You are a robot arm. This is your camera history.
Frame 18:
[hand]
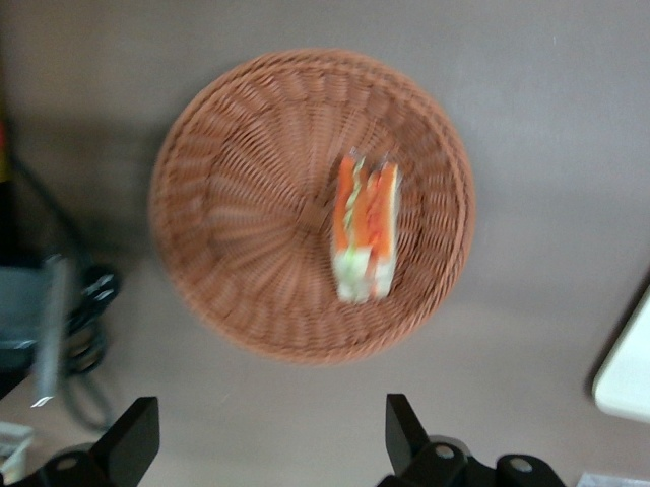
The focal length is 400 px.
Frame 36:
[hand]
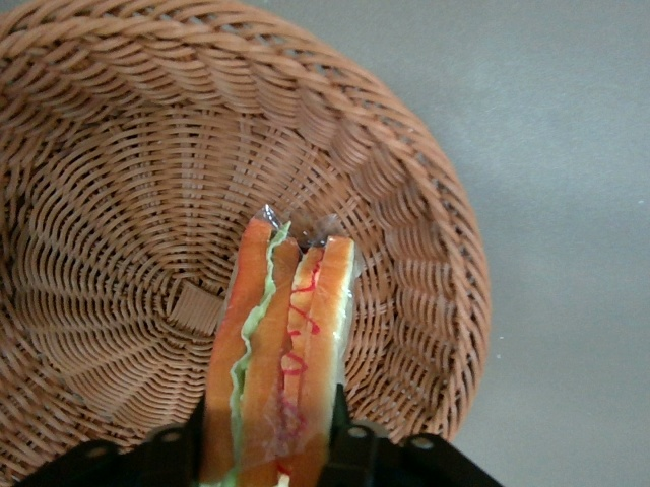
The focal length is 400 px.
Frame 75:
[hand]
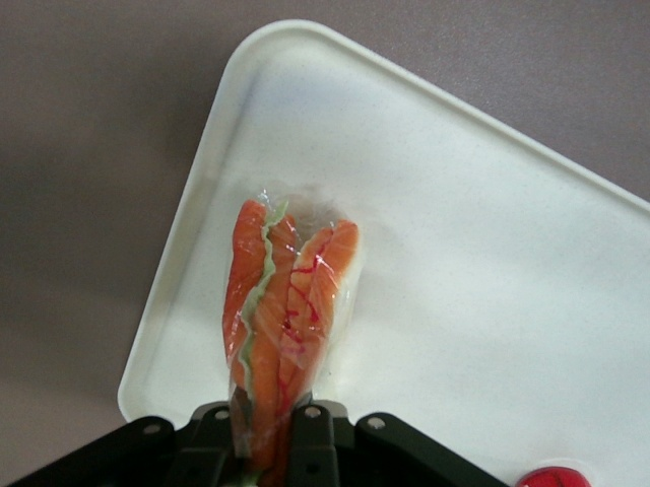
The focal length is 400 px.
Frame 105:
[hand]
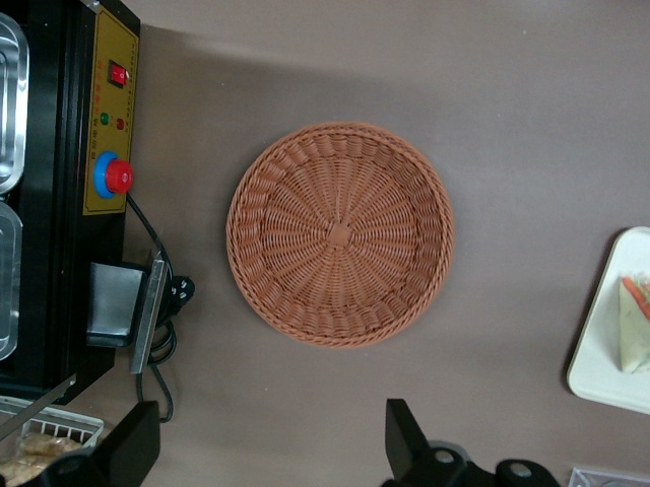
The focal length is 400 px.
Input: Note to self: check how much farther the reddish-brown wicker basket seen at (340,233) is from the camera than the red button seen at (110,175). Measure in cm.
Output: Approximately 8.3 centimetres.
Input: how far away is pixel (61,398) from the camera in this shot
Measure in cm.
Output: Depth: 46.2 centimetres.
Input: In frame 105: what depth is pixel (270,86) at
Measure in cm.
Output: About 53.2 centimetres from the camera.
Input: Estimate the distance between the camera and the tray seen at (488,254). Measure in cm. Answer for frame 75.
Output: That's 20.5 centimetres.
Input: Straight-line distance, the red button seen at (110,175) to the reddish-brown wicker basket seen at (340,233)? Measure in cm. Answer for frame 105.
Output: About 29.5 centimetres, straight-line.
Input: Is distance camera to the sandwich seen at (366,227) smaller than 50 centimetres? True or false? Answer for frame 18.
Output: true
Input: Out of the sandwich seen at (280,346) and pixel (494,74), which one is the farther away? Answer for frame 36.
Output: That's pixel (494,74).
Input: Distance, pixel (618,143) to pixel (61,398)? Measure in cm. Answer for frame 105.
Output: The distance is about 79.1 centimetres.
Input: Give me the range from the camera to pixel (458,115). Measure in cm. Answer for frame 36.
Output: About 20.3 centimetres from the camera.
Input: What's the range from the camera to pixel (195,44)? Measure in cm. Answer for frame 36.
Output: Approximately 14.9 centimetres.
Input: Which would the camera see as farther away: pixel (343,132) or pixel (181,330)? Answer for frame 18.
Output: Pixel (181,330), it's more distant.
